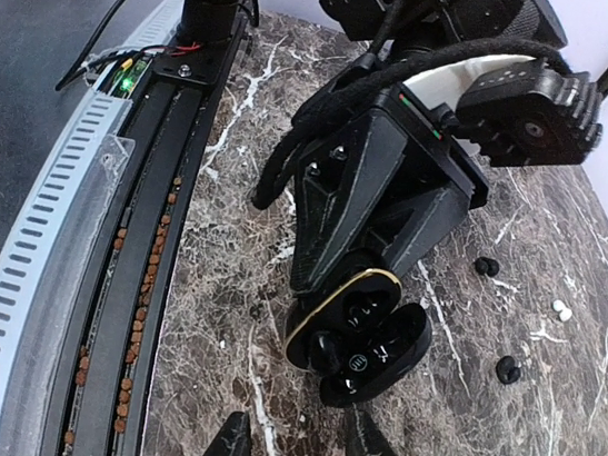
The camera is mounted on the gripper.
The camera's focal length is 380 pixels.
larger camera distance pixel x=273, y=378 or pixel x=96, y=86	Pixel x=96, y=86.
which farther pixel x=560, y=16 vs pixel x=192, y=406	Pixel x=560, y=16.
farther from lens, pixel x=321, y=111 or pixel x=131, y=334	Pixel x=131, y=334.
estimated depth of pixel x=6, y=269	203 millimetres.
